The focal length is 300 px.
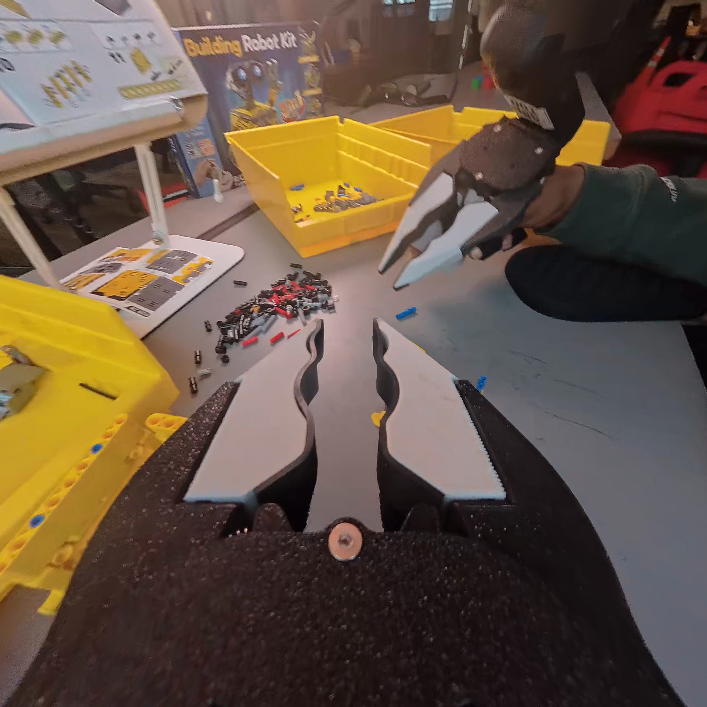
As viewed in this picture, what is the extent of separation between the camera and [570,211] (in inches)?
10.71

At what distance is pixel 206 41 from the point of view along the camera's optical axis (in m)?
0.465

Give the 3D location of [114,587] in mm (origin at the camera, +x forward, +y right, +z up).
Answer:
(49, -40, -39)

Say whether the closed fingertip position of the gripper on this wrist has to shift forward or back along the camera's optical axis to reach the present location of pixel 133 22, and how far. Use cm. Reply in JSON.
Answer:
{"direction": "forward", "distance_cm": 13.2}

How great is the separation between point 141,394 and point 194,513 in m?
0.172

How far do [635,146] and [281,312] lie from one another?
100.9cm

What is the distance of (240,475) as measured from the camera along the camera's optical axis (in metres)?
0.067

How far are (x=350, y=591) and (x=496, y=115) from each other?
69.3cm

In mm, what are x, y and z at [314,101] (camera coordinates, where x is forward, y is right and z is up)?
(612, -81, 521)

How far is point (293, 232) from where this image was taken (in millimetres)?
369

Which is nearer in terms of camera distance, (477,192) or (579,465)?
(579,465)

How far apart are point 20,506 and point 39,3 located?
0.366 m

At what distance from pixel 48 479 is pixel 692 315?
51.5cm

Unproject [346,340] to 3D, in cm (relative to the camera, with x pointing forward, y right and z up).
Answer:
(29.3, -0.7, 1.3)

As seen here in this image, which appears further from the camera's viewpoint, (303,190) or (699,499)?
(303,190)

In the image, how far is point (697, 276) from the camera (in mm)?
278

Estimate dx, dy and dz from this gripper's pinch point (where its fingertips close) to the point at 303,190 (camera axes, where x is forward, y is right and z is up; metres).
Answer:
(0.423, -0.096, 0.302)

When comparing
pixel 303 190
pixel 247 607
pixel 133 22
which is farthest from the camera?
pixel 303 190

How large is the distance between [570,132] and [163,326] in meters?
0.411

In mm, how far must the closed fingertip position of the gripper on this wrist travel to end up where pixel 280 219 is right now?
314

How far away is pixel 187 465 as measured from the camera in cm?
6.9

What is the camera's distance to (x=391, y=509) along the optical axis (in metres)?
0.185

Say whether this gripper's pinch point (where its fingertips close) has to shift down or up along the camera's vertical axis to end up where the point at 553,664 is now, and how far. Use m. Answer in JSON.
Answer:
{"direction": "down", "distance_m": 0.056}

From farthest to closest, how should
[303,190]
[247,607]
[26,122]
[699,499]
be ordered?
[303,190] → [26,122] → [699,499] → [247,607]

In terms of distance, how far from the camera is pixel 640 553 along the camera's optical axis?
0.542ft

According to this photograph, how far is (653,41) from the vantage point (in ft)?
10.053

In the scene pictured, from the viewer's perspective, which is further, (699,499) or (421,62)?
(421,62)
